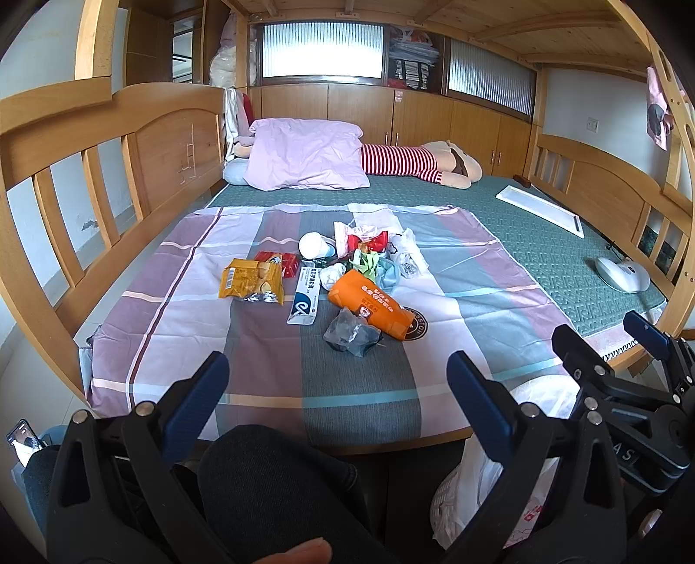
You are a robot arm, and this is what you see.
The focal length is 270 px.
In the real scene, the orange pack near (x=369, y=303) and the grey wad near (x=352, y=333) are separated by 0.069m, point to point.
Measured from the camera, the trash near (x=344, y=282) is 0.430m away.
The breadth of the grey wad near (x=352, y=333) is about 0.068m.
